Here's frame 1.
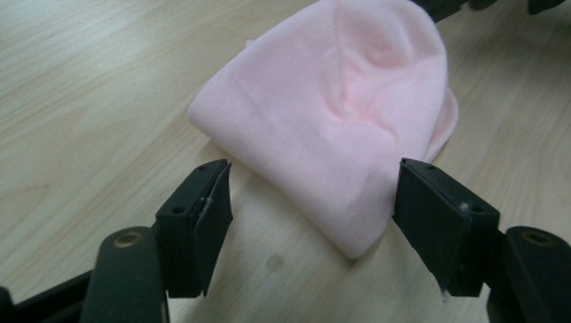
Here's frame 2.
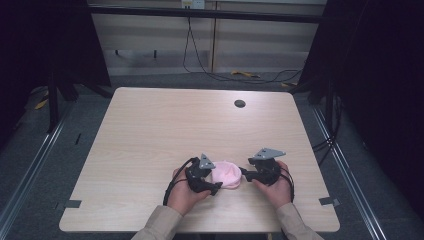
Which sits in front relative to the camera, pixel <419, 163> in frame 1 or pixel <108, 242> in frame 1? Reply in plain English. Closer: pixel <108, 242> in frame 1
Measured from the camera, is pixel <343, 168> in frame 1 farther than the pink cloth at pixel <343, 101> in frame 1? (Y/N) N
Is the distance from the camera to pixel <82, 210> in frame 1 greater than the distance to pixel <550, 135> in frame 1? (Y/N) N
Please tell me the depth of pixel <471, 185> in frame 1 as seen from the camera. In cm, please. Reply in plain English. Roughly 12.9 centimetres from the viewpoint.
